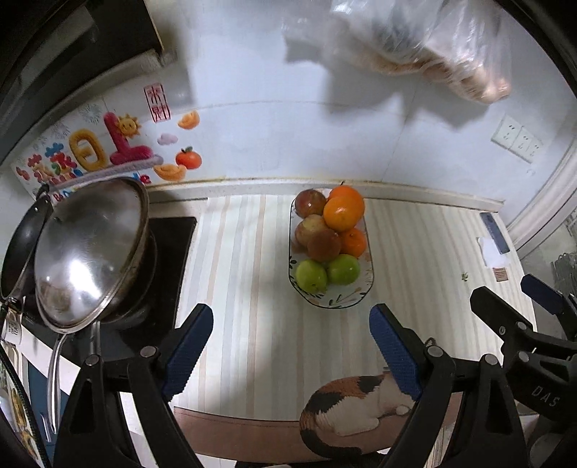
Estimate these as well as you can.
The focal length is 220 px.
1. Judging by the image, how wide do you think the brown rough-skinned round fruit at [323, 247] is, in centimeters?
5.7cm
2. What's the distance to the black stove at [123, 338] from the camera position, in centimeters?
31.9cm
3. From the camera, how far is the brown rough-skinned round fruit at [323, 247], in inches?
13.7in
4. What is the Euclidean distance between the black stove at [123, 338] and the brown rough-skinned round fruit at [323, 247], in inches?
16.9in
